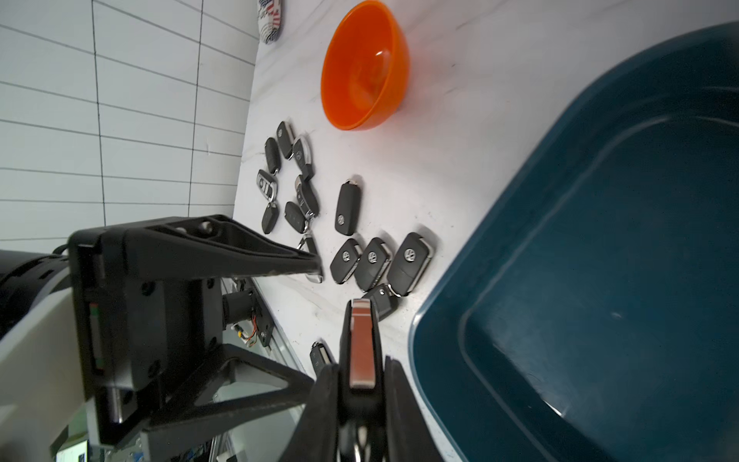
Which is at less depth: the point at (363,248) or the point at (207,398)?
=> the point at (207,398)
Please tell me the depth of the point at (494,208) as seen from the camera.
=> 6.4 in
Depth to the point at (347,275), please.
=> 13.7 in
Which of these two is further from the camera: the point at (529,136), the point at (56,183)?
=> the point at (56,183)
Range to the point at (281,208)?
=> 20.1 in
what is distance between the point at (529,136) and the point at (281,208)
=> 16.6 in
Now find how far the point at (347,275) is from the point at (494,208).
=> 8.8 in
